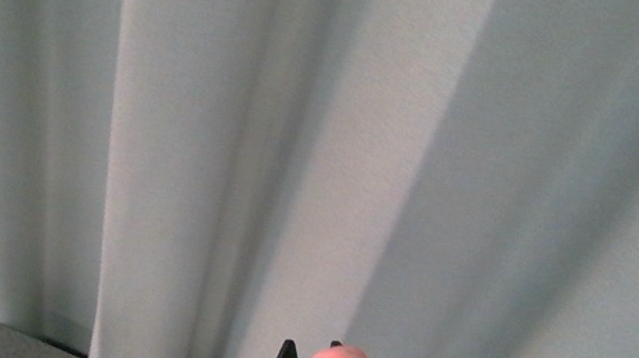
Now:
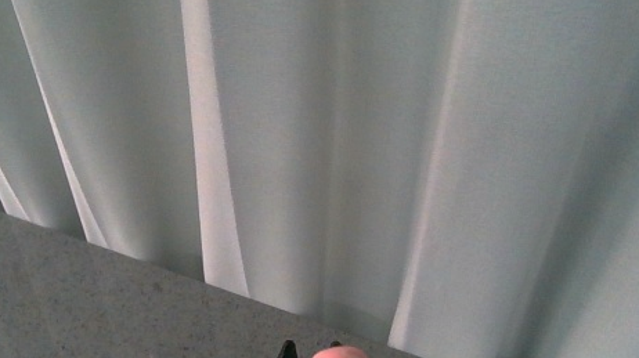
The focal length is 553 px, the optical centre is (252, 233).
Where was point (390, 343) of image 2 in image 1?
[89, 357]
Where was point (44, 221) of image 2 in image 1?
out of view
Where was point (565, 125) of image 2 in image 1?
[210, 172]
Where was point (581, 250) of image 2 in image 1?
[245, 284]
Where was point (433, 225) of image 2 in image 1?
[110, 248]
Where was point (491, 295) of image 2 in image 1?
[167, 317]
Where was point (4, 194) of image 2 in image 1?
out of view
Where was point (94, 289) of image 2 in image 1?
out of view
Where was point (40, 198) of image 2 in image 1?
out of view
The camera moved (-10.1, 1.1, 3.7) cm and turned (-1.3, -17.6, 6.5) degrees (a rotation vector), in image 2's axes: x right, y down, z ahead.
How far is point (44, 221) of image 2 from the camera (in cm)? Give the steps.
In image 1: out of view, so can't triangulate
Depth ≈ 63.6 cm
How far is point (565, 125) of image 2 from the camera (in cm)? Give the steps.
In image 1: (210, 172)
Lens distortion: small
Corrected for the turn = (210, 172) rotated by (1.3, 17.6, -6.5) degrees = (374, 153)
Parallax in x = 374 - 565 = -191 px
Pixels from centre = 374 - 252 = 122 px
Depth = (focal length * move right - pixels from centre * move ahead) / parallax = (553 * (-10.1) - 122 * 3.7) / (-191) = (-5585.3 - 451.4) / (-191) = -6036.7 / (-191) = 31.6 cm
